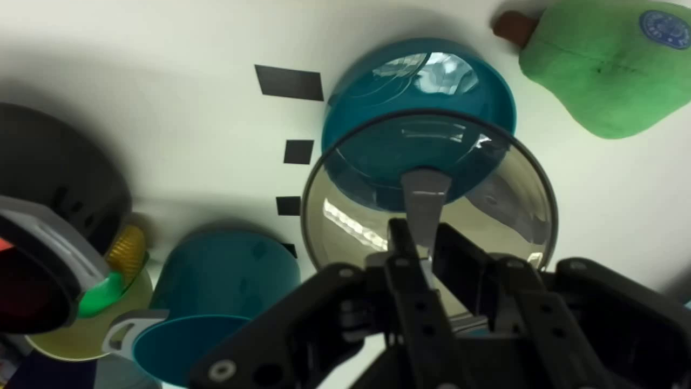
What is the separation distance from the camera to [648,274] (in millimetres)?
397

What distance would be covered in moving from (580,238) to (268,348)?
34.4cm

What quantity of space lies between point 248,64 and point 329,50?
0.046m

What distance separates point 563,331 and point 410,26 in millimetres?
174

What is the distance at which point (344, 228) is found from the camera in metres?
0.190

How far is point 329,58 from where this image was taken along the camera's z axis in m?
0.222

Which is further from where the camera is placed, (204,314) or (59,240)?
(204,314)

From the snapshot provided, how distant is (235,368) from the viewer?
0.084 metres

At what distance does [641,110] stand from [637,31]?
0.037 m

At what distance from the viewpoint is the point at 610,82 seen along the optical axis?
187 mm

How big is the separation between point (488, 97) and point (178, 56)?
172 millimetres

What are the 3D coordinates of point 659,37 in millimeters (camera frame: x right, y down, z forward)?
(138, -70, 175)

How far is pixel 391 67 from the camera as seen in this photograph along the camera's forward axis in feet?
0.705

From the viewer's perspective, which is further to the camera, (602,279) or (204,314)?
(204,314)

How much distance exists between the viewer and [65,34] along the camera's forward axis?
8.00 inches

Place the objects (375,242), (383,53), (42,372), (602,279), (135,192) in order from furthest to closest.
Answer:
(42,372), (135,192), (383,53), (375,242), (602,279)

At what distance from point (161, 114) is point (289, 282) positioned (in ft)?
0.483

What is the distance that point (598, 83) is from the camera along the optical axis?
7.50 inches

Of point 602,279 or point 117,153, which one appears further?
point 117,153

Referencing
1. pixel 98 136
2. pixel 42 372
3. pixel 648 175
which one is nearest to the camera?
pixel 98 136

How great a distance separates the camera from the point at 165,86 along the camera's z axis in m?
0.226

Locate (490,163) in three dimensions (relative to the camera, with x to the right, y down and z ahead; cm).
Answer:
(6.2, -1.4, 17.2)

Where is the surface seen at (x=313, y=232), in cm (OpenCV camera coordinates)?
(-1.6, 1.8, 19.2)
